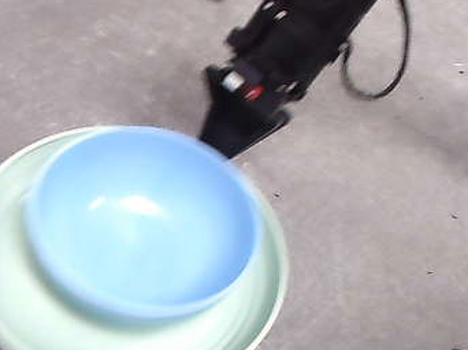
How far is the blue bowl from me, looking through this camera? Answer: 0.457 m.
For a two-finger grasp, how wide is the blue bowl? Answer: 0.145 m.
